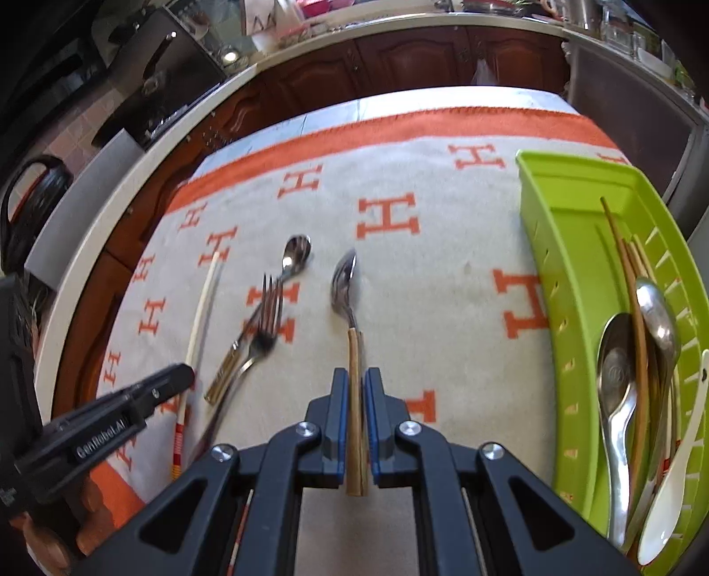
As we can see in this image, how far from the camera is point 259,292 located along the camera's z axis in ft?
0.65

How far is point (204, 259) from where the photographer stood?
0.25 m

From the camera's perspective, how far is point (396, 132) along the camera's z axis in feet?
0.83

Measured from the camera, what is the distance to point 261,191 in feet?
0.89

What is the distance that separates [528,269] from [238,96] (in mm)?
891

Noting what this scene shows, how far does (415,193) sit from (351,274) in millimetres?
87

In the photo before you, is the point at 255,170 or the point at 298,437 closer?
the point at 298,437

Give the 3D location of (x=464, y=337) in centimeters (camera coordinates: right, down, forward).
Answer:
(5.9, 1.8, 13.9)

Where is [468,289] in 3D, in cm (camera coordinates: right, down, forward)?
(6.6, -0.9, 15.1)

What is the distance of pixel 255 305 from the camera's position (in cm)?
19.4

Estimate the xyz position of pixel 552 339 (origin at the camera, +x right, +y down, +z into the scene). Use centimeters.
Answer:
(10.7, 1.9, 12.0)

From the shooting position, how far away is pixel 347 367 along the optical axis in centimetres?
15.1

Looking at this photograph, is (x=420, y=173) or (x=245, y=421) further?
(x=420, y=173)

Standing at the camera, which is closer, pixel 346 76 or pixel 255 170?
pixel 255 170

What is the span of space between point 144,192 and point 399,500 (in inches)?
23.70

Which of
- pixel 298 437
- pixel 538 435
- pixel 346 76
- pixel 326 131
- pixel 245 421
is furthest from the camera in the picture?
pixel 346 76

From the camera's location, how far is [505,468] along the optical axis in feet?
0.18

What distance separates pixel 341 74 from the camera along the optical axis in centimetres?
67.4

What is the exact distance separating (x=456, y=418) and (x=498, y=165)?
0.670ft

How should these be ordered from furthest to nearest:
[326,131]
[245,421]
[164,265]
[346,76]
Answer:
[346,76] > [326,131] > [164,265] > [245,421]

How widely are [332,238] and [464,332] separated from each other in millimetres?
118

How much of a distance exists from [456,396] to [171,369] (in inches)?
6.92

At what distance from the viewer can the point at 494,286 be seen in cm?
14.6
